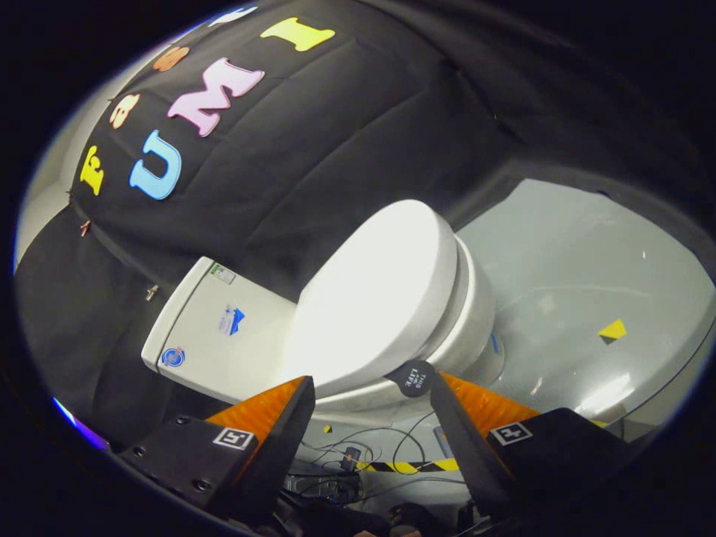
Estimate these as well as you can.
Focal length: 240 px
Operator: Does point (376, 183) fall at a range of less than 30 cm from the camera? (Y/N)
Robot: N
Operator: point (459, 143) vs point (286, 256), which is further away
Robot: That would be point (286, 256).
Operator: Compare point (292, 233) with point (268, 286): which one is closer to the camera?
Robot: Point (292, 233) is nearer the lens.
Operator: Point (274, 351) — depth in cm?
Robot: 49.9 cm, roughly.
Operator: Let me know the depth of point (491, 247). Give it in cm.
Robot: The camera is 73.7 cm from point (491, 247).
